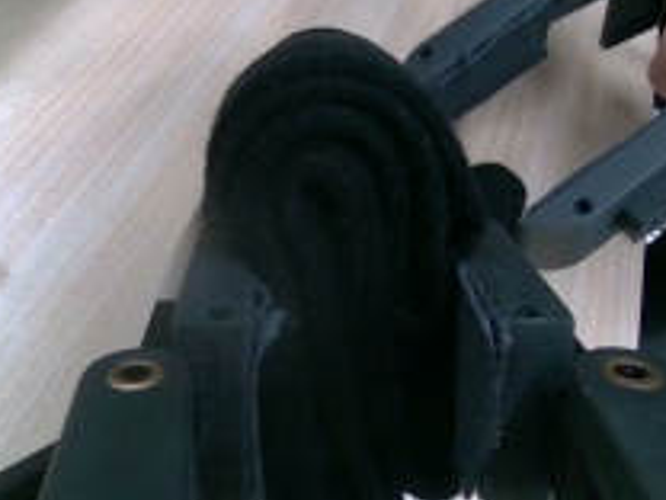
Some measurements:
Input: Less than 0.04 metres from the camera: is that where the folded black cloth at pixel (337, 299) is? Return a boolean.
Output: False
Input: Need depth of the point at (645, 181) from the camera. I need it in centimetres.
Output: 13.1
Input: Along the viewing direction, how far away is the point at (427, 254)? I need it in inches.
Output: 3.5
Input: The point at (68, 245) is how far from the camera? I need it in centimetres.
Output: 12.4
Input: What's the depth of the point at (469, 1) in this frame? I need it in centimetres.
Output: 23.2
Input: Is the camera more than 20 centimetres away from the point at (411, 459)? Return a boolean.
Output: False
